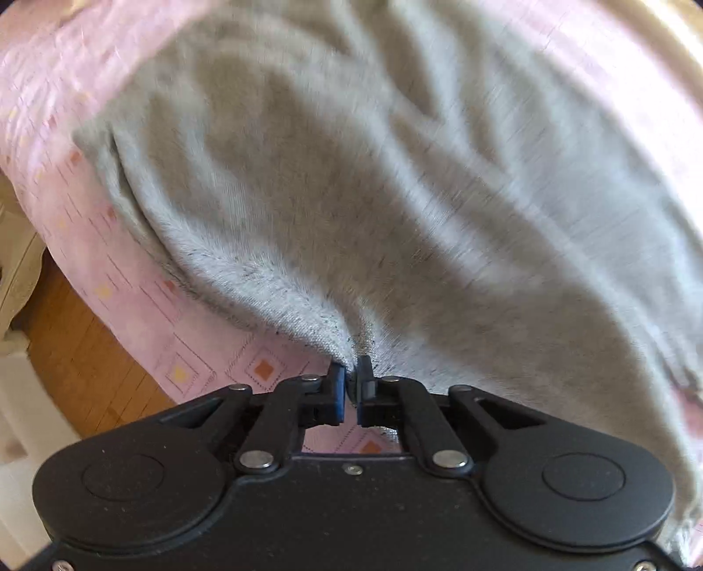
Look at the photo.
The picture puts the surface at (161,369) at a depth of 192 mm.
Between the surface at (208,320) and the surface at (99,403), the object deeper in the scene is the surface at (99,403).
The surface at (437,416) sits 79 mm from the camera.
